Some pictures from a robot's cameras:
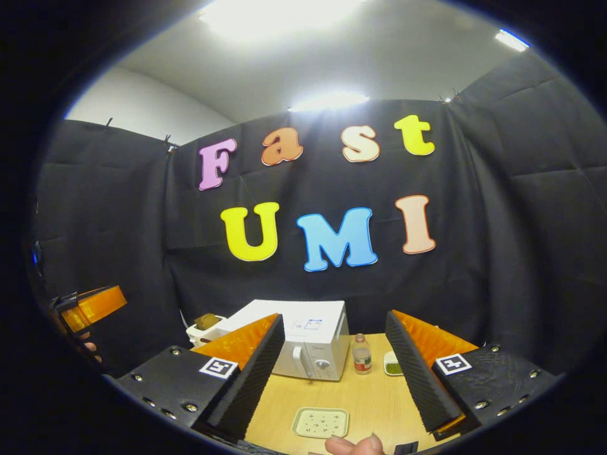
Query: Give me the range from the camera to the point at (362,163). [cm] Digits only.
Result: 93.2
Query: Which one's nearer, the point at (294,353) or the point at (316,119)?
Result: point at (294,353)
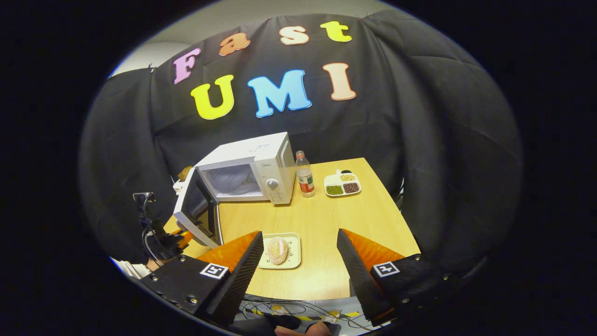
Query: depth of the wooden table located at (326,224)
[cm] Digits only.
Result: 47.6
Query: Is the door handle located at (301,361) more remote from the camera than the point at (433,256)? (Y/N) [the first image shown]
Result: N
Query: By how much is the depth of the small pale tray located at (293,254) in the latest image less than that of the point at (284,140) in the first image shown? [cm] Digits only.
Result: 65.6
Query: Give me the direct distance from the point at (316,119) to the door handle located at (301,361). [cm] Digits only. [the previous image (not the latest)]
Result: 126.1
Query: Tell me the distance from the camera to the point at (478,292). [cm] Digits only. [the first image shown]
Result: 63.1
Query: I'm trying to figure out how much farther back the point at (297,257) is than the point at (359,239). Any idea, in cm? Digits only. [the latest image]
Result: 25.6
